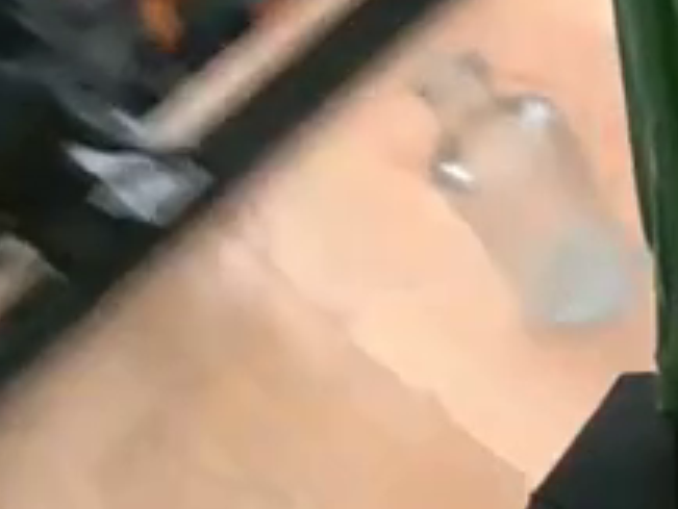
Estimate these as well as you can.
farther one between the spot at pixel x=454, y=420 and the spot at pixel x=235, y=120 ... The spot at pixel x=235, y=120.
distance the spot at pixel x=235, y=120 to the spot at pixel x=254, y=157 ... 0.049 m.
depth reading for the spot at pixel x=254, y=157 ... 0.708 m.
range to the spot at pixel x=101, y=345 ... 0.661 m.
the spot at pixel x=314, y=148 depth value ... 0.684 m.
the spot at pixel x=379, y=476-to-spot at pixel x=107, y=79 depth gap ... 2.366 m.
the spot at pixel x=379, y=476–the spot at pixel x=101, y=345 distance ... 0.269 m.
